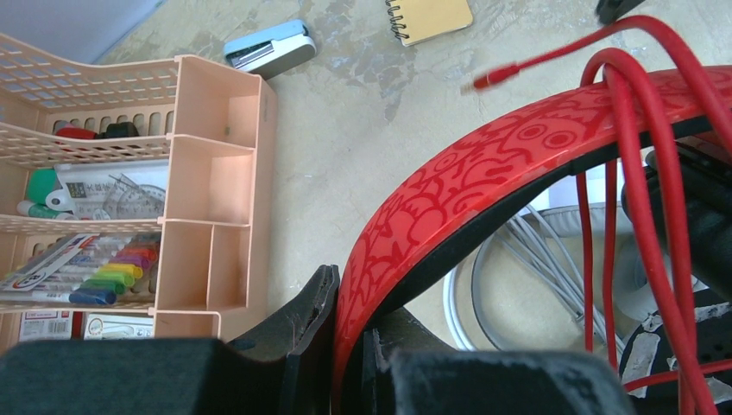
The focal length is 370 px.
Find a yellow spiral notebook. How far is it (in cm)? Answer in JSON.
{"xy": [423, 19], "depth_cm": 41.1}
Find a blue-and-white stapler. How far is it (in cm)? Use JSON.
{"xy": [268, 52], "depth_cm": 42.2}
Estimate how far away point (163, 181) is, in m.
0.405
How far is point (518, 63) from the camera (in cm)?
39.2
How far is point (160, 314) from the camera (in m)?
0.320
